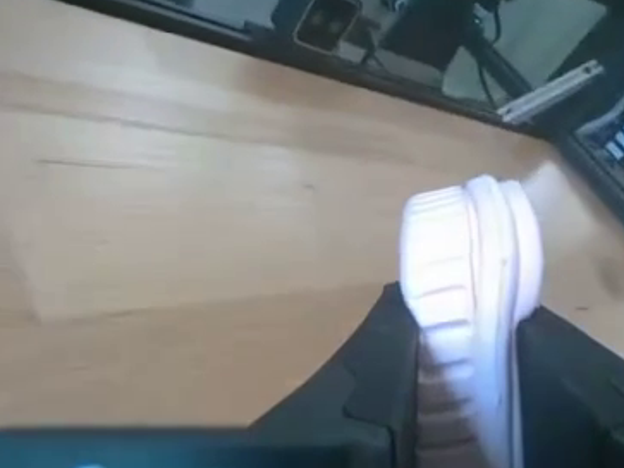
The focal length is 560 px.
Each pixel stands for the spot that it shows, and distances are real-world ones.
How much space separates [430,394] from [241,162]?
8.35 inches

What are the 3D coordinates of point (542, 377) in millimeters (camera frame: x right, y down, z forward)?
(31, 19, 72)

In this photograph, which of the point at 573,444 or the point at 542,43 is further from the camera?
the point at 542,43

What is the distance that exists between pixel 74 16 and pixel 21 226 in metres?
0.146

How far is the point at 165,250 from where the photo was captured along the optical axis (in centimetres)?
21.9

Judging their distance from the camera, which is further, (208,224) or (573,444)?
(208,224)

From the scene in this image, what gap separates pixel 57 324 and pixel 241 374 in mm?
58

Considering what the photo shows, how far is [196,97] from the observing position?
303 millimetres

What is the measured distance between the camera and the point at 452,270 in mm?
91

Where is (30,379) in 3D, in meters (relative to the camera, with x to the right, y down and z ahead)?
(-0.074, 0.039, 0.162)

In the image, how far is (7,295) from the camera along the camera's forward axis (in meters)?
0.175

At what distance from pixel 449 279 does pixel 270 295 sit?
0.146 metres

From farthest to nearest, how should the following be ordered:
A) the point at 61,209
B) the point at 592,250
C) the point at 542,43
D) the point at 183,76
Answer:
the point at 542,43
the point at 592,250
the point at 183,76
the point at 61,209

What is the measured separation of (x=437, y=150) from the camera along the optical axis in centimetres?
44.3

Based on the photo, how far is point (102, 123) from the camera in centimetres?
25.0

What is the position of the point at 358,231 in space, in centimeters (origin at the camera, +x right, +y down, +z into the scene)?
(2.5, -0.1, 29.8)

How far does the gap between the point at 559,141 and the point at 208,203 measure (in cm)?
57.6

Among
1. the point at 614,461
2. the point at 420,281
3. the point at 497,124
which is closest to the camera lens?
the point at 614,461

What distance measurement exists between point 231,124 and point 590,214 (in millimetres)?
435

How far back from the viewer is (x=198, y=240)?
23.2cm

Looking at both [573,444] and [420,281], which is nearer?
[573,444]

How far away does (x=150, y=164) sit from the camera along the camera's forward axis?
0.247m

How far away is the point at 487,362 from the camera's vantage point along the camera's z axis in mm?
86
